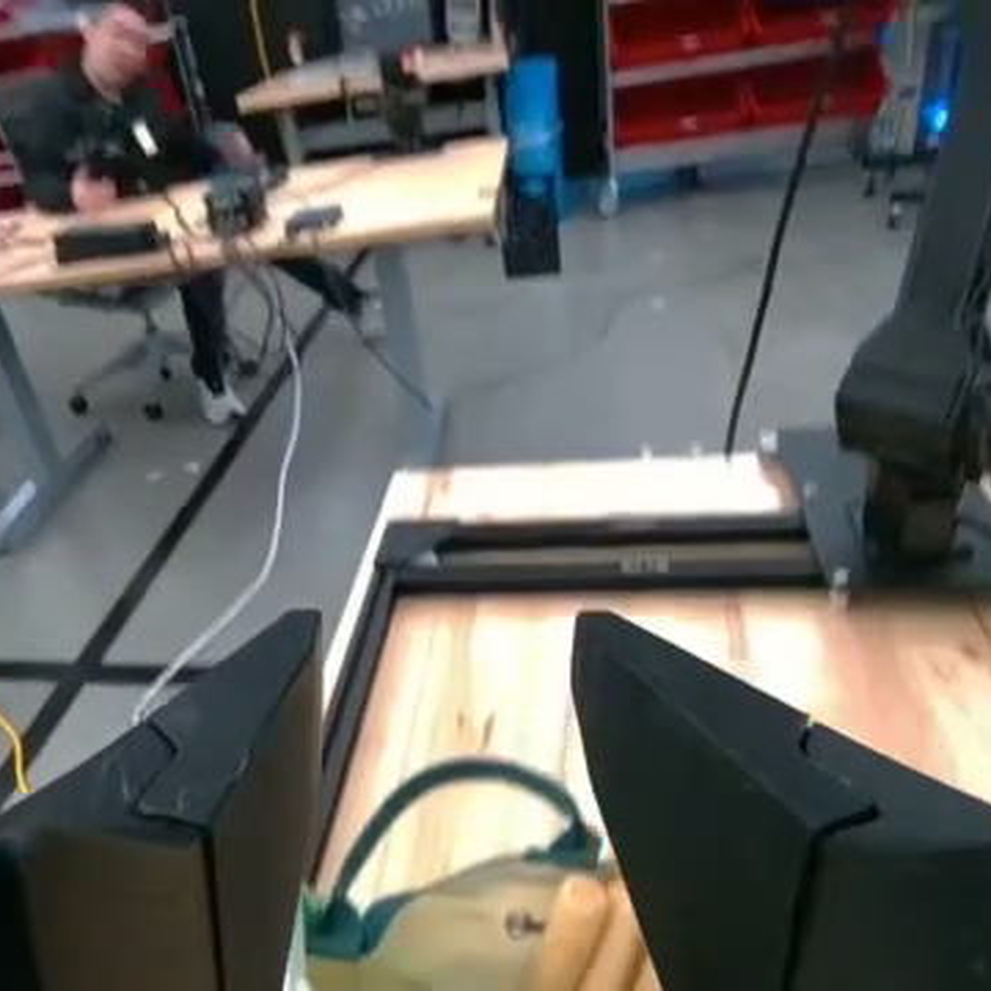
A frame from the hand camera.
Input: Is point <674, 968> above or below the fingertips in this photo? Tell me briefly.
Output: In the photo, point <674, 968> is below the fingertips.
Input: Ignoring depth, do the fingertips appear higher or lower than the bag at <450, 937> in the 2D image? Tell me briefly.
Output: In the 2D image, the fingertips appear higher than the bag at <450, 937>.
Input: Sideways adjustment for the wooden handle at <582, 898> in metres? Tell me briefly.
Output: Best guess: 0.062 metres right.
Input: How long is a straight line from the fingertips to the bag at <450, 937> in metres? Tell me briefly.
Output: Approximately 0.265 metres.
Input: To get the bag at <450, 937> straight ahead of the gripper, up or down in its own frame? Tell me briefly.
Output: The gripper should go down.
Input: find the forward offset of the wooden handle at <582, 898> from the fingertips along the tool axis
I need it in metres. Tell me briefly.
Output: About 0.147 metres.
